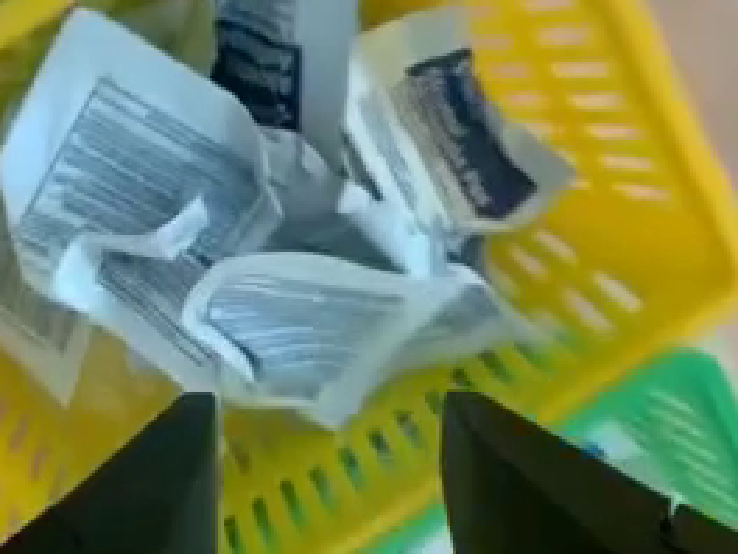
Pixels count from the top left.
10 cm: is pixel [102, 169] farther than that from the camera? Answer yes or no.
Yes
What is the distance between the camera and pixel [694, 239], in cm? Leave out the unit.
18.5
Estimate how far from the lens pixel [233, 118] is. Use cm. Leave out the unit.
16.0
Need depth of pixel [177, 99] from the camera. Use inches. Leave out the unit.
6.2
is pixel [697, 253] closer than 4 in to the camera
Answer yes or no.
No
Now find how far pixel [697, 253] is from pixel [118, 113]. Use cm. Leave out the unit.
11.4
